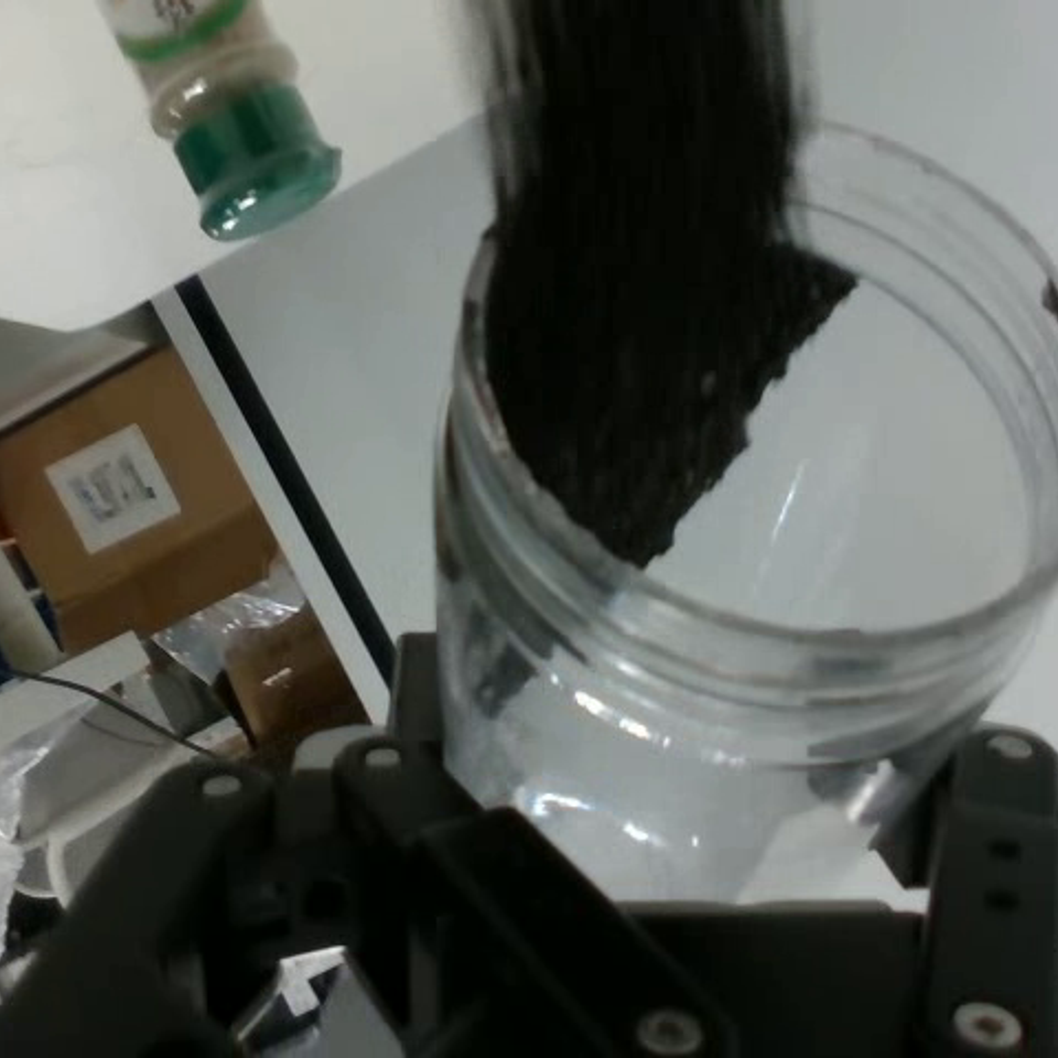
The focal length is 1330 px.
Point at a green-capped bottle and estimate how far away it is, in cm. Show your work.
Location: (223, 109)
Opposite edges: (154, 131), (294, 62)
Span in pixels = √((294 − 154)² + (131 − 62)²) = 156 px
Physical span ≈ 3.7 cm
Distance = focal length × physical span / span in pixels = 1330 × 3.7 / 156 = 31.5 cm
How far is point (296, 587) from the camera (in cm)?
128.3
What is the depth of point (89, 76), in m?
0.455
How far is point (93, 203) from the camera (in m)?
0.572
